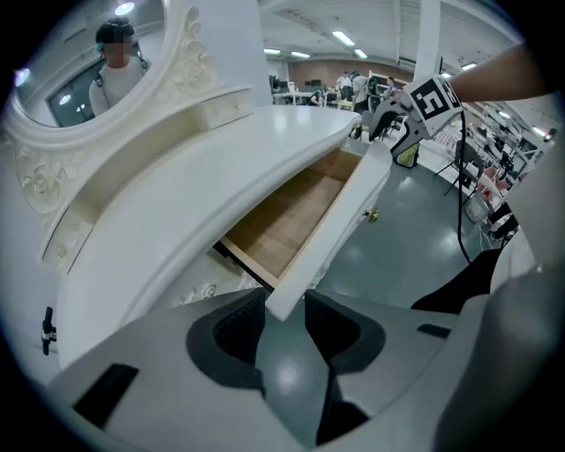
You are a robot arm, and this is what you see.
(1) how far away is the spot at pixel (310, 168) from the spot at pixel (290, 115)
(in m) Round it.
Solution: 0.15 m
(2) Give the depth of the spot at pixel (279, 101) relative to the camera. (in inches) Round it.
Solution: 165 in
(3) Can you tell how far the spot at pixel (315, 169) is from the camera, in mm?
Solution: 342 mm
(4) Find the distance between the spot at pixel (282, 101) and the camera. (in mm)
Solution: 4168 mm
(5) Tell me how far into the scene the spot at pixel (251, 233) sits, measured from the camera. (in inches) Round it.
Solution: 10 in
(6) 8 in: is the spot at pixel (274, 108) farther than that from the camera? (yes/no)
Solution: Yes
